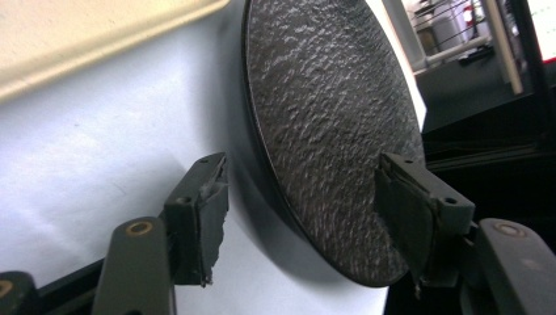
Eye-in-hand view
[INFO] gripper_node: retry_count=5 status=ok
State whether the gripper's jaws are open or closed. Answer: Open
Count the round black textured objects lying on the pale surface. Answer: One
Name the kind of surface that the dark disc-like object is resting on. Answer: A smooth, pale grey-white surface
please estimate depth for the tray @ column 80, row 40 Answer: 0.089 metres
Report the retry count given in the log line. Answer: 5
